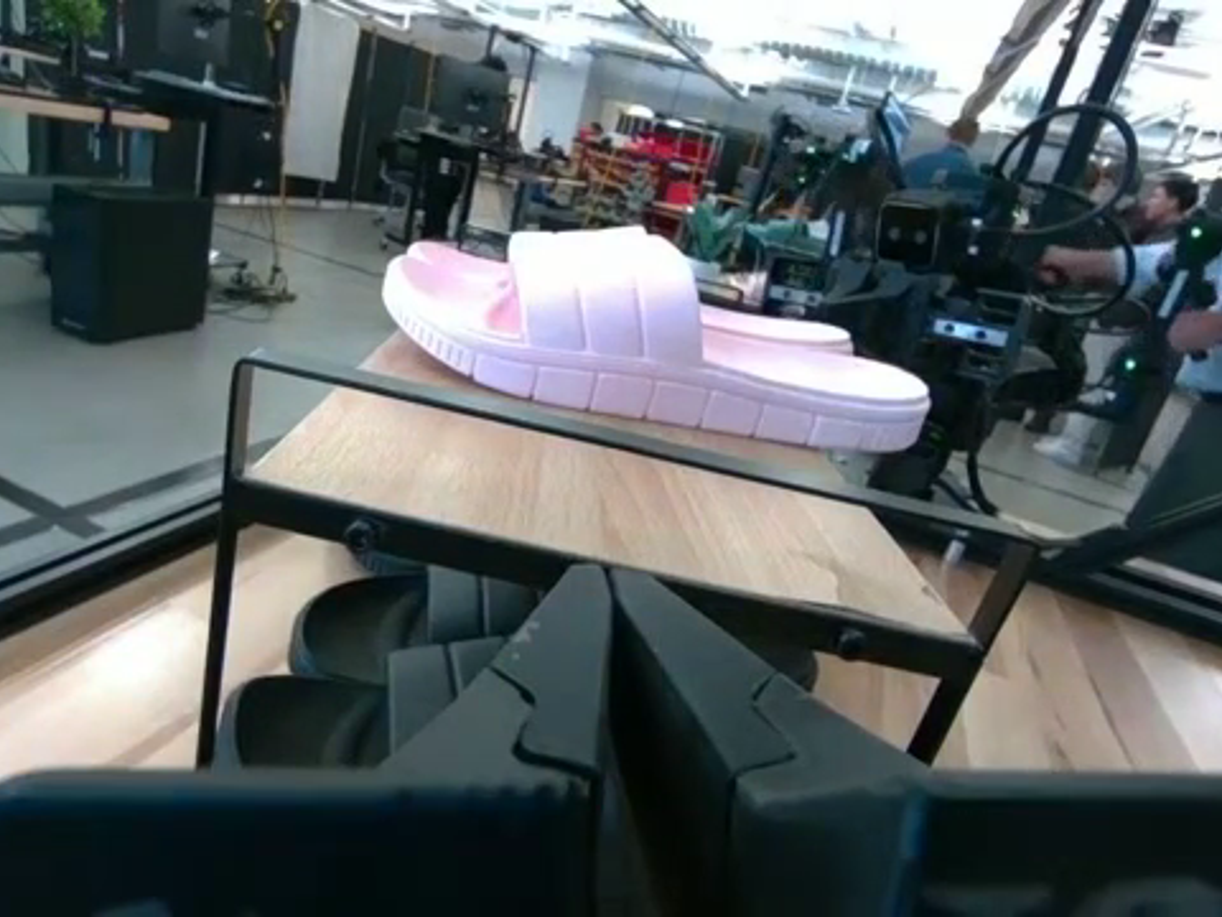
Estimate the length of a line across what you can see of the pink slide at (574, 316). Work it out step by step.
Actual size ≈ 25.2 cm
Edge pixels: (384, 286), (899, 369)
Apparent size = √((899 - 384)² + (369 - 286)²) = 522 px
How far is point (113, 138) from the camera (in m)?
3.168
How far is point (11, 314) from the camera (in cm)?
322.9
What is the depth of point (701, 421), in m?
0.348
